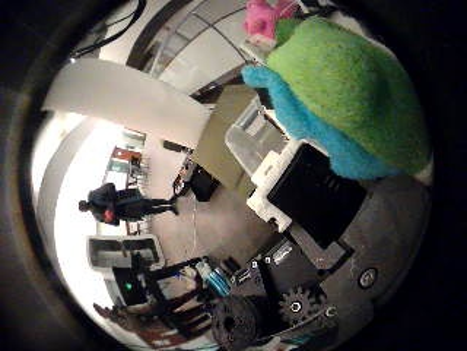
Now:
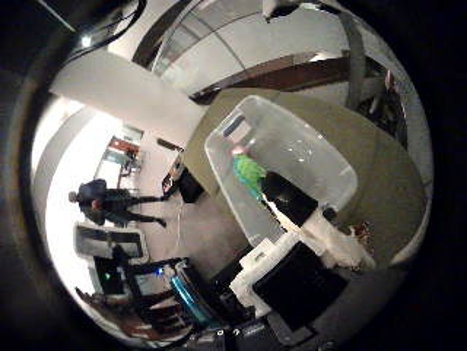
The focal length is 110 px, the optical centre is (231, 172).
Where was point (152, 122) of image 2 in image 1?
[159, 124]
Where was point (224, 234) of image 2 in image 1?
[242, 228]
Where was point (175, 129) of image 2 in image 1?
[183, 130]
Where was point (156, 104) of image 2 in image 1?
[162, 107]
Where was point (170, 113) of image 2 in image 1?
[176, 114]
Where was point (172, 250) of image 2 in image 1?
[190, 252]
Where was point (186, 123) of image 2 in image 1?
[193, 123]
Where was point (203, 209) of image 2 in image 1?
[218, 207]
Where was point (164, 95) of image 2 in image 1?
[168, 97]
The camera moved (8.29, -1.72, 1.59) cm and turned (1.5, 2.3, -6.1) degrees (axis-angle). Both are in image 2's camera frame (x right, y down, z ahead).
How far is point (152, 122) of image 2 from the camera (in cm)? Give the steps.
Same point in image 1: (159, 124)
Lens distortion: too large to triangulate
Depth ≈ 80.4 cm
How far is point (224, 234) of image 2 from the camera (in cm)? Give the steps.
Same point in image 1: (242, 228)
Lens distortion: too large to triangulate
Depth ≈ 103.9 cm
